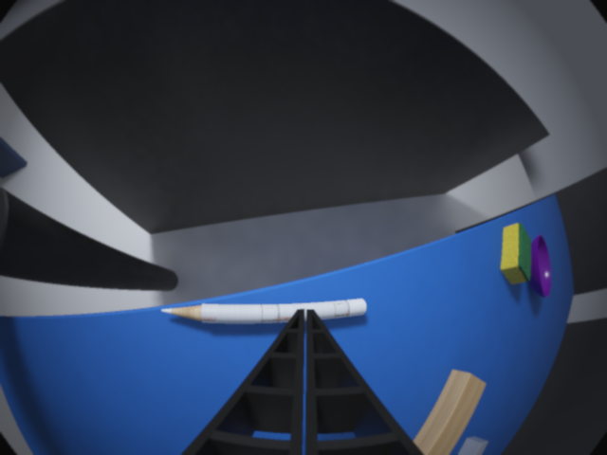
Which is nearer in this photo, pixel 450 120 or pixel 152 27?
pixel 152 27

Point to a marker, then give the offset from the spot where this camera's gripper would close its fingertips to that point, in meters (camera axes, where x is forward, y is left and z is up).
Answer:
(267,312), offset (0.011, 0.025, 0.000)

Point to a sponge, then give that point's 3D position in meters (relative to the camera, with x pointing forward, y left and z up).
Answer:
[516, 254], at (0.237, -0.325, -0.041)

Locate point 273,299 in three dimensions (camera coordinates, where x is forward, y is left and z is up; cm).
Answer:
(15.8, 2.2, -5.2)

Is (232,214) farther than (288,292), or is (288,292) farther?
(232,214)

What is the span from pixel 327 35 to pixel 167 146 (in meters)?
0.345

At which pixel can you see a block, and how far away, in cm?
(450, 413), 14.3 cm

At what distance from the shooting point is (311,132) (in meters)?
0.463

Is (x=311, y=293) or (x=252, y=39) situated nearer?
(x=311, y=293)

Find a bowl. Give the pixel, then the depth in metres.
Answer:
(542, 265), 0.302 metres

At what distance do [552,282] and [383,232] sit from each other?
0.863 meters

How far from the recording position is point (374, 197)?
1.104 m

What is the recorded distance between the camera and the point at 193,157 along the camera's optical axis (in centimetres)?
43.6

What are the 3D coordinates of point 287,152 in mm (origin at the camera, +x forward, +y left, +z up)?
(523, 37, 180)

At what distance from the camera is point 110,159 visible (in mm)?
328

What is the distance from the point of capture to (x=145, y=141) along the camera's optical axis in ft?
1.086

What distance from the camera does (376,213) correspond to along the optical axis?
3.855 ft

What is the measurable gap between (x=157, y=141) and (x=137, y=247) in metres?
0.661

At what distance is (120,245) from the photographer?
2.488 feet

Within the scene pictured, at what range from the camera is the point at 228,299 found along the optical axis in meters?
0.148

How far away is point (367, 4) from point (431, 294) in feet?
1.165
